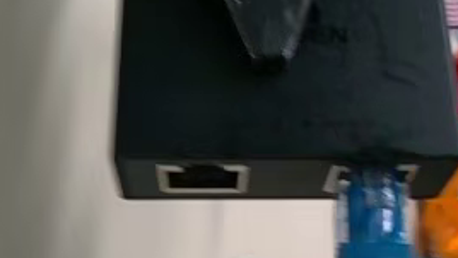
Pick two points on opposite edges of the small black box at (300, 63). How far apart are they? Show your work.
Physical span ≈ 5.7 cm
Edge pixels: (120, 63), (452, 63)
Span in pixels = 452 − 120 = 332 px
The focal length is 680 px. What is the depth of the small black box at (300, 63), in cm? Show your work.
Distance from the camera = focal length × physical span / span in pixels = 680 × 5.7 / 332 = 11.7 cm
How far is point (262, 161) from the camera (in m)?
0.109
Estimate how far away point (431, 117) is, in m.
0.113
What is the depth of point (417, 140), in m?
0.112
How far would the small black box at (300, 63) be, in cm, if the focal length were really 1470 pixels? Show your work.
Distance from the camera = focal length × physical span / span in pixels = 1470 × 5.7 / 332 = 25.2 cm
